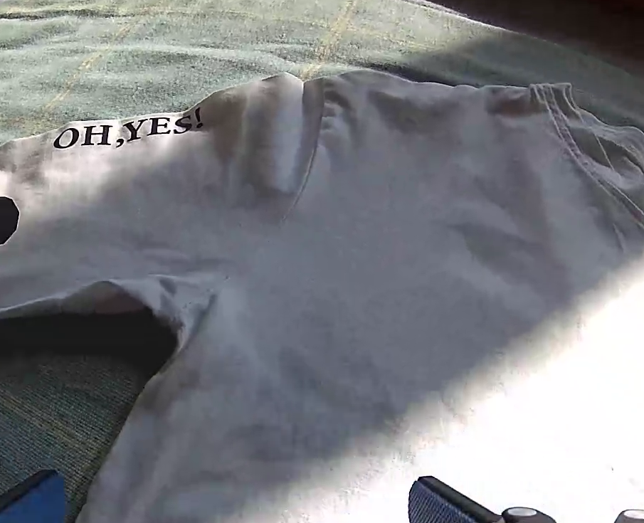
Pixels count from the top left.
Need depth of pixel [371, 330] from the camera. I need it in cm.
20.6 cm
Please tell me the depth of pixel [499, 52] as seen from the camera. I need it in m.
0.327 m
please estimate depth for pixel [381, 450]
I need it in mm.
179 mm
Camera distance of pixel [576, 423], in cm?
18.3 cm
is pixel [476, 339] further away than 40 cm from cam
No
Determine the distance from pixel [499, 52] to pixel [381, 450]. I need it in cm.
27.5 cm
